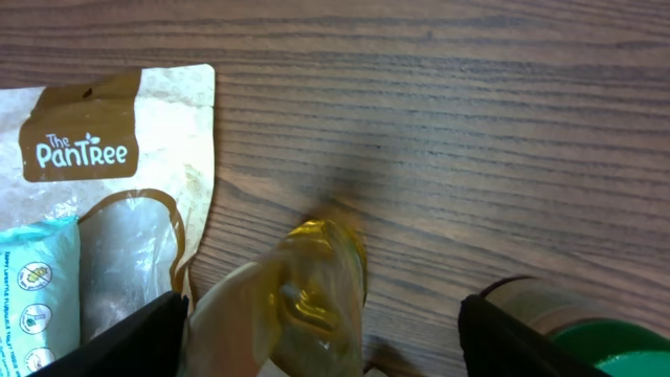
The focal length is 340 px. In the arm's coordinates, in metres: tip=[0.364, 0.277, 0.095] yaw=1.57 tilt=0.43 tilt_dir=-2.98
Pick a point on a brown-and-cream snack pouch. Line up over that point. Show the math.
Brown-and-cream snack pouch: at (108, 142)
Spot straight below the gripper: (344, 249)
Gap right in the image: about -0.135 m
Gap up in the image: about 0.058 m
Image right, in the arm's axes = (cos(yaw), sin(yaw)) = (cos(1.57), sin(1.57)) = (0.001, 1.000)
Image up, in the arm's axes = (-sin(yaw), cos(yaw)) = (-1.000, 0.001)
Move = gap right * image right + gap up * image up = -0.135 * (0.001, 1.000) + 0.058 * (-1.000, 0.001) = (-0.058, -0.135) m
New position = tip + move = (0.364, 0.277) + (-0.058, -0.135) = (0.306, 0.142) m
Distance to move = sqrt((-0.058)^2 + (-0.135)^2) = 0.147 m
Lined up already (within 0.02 m)? 0.147 >= 0.02, so no
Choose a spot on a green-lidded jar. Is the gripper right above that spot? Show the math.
Green-lidded jar: at (608, 341)
Spot straight below the gripper: (344, 249)
Gap right in the image: about 0.091 m
Gap up in the image: about -0.016 m
Image right, in the arm's axes = (cos(yaw), sin(yaw)) = (cos(1.57), sin(1.57)) = (0.001, 1.000)
Image up, in the arm's axes = (-sin(yaw), cos(yaw)) = (-1.000, 0.001)
Move = gap right * image right + gap up * image up = 0.091 * (0.001, 1.000) + (-0.016) * (-1.000, 0.001) = (0.016, 0.091) m
New position = tip + move = (0.364, 0.277) + (0.016, 0.091) = (0.380, 0.368) m
Distance to move = sqrt(0.016^2 + 0.091^2) = 0.092 m
Lined up (within 0.02 m)? 0.092 >= 0.02, so no
